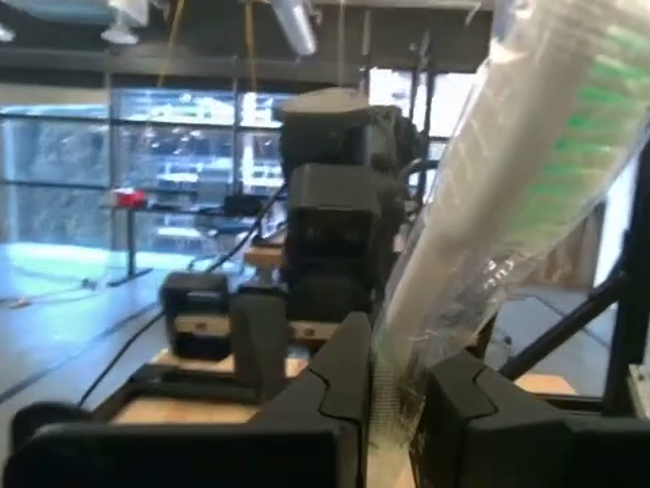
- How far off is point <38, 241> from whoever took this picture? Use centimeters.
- 482.5 centimeters.
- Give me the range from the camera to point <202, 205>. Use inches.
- 162.6 inches.
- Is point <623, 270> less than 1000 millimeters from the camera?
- Yes.
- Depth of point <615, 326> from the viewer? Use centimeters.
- 60.0 centimeters.
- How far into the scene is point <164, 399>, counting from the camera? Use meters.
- 0.664 meters.
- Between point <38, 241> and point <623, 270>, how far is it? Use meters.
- 5.499 meters.
